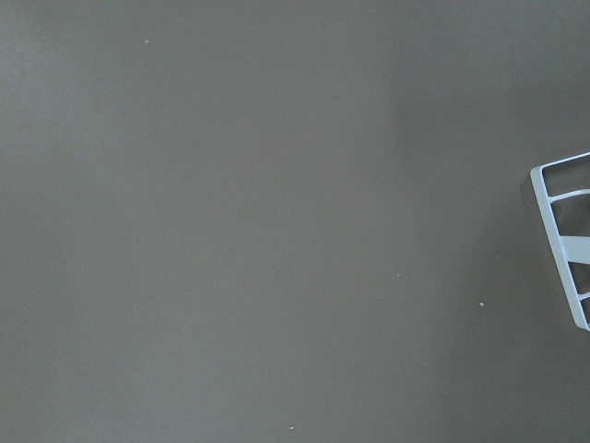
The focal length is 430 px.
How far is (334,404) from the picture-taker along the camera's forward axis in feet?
1.101

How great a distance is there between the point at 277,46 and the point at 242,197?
12.1 cm

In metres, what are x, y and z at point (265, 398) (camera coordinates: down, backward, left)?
(0.136, -0.336, 0.024)

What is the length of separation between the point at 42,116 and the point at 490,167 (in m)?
0.355

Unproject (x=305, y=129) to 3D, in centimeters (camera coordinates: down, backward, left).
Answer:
(-7.4, -33.7, -0.8)

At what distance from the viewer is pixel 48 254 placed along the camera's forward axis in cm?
33.8

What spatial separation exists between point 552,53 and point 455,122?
3.68 inches

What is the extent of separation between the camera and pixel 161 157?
33.7 cm

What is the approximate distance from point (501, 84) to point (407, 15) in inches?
3.60

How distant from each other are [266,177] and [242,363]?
14.7 centimetres

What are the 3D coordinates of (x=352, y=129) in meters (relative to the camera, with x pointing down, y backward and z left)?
(-0.074, -0.336, -0.045)

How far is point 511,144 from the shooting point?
1.097 feet

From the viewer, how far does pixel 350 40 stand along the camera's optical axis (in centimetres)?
33.6

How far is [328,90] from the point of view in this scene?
336 mm

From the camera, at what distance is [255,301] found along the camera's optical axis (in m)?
0.336

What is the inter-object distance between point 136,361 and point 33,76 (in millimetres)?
240

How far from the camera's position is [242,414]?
1.103 ft

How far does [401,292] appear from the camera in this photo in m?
0.335
